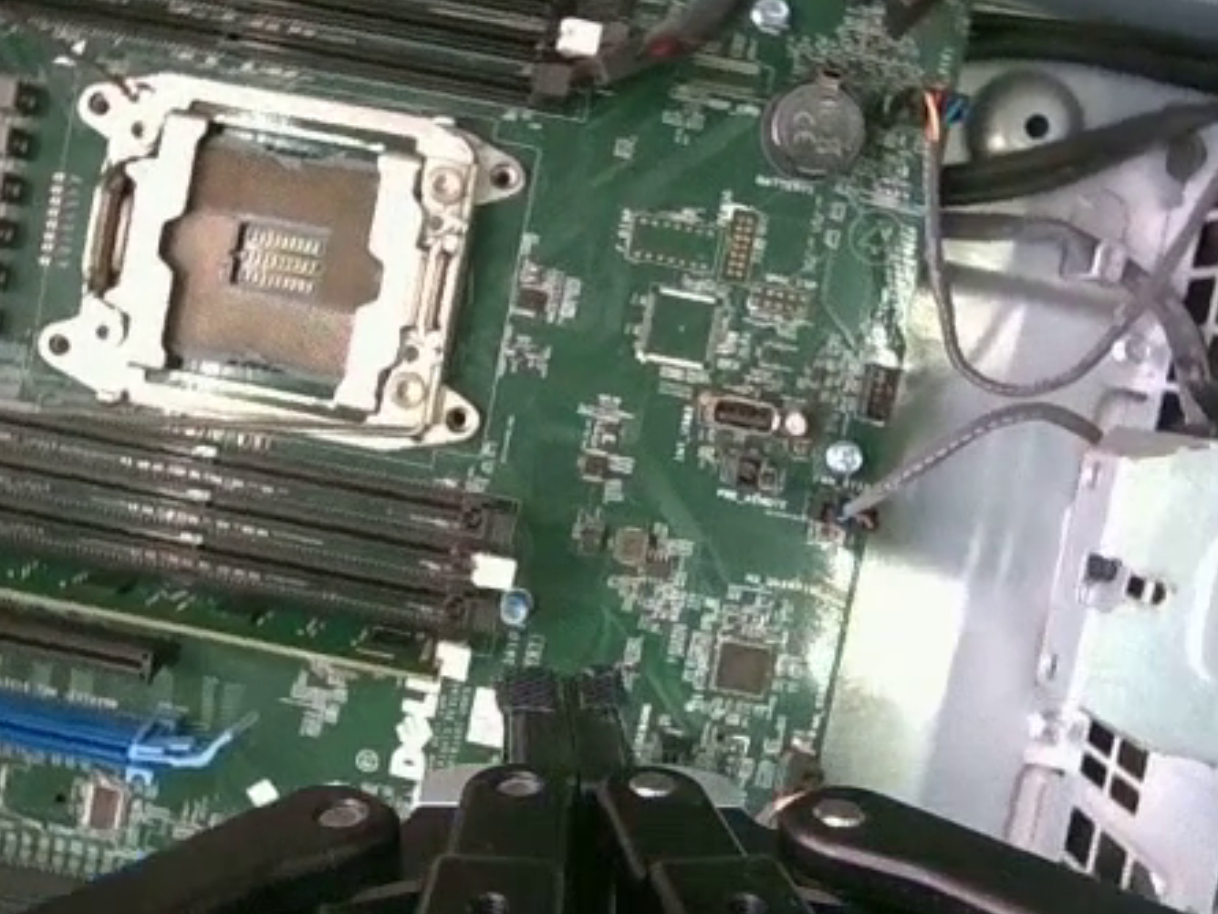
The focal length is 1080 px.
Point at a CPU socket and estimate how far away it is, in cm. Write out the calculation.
Position in the image: (275, 247)
Edge pixels: (88, 230), (458, 294)
Span in pixels = √((458 − 88)² + (294 − 230)²) = 375 px
True span ≈ 8.5 cm
Depth = focal length × true span ÷ span in pixels = 1080 × 8.5 ÷ 375 = 24.5 cm
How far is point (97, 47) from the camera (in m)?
0.247
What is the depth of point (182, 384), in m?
0.248
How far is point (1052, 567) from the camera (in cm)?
25.7
